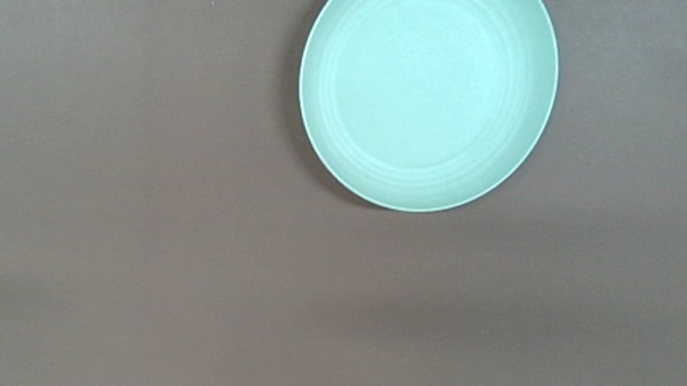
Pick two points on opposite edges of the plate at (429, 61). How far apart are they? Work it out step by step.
True span ≈ 22.3 cm
Edge pixels: (301, 77), (557, 77)
Span in pixels = 557 − 301 = 256 px
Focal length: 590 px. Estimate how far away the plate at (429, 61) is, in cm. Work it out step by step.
Depth = focal length × true span ÷ span in pixels = 590 × 22.3 ÷ 256 = 51.4 cm
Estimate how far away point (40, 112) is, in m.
0.535
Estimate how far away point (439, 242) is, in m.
0.572
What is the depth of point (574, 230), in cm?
56.8
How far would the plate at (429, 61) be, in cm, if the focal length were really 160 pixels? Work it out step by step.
Depth = focal length × true span ÷ span in pixels = 160 × 22.3 ÷ 256 = 13.9 cm
